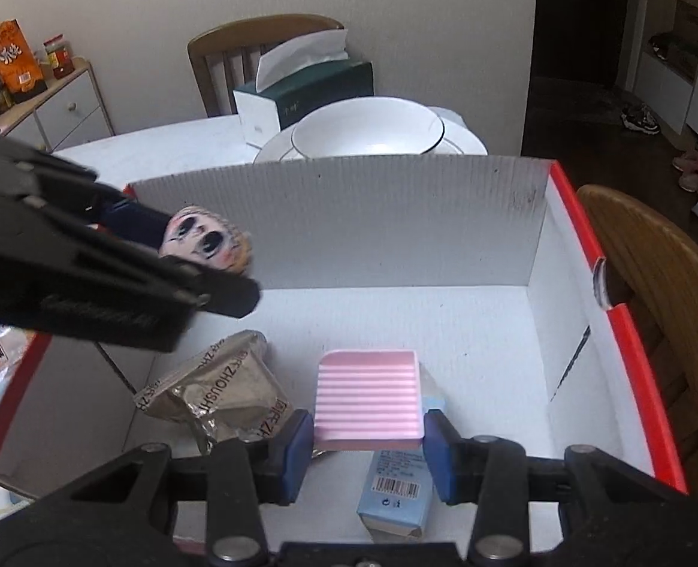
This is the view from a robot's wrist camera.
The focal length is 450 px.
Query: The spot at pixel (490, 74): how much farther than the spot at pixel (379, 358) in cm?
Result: 94.0 centimetres.
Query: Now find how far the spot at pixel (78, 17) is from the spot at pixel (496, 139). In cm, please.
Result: 134.0 centimetres.
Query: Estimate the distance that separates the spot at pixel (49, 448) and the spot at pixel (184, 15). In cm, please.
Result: 121.4 centimetres.
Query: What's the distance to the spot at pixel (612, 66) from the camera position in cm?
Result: 231.3 centimetres.
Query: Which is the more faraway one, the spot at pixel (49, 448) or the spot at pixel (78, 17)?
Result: The spot at pixel (78, 17).
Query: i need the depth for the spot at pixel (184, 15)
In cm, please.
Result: 101.4 centimetres.
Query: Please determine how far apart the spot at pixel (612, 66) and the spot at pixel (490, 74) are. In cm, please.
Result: 197.9 centimetres.
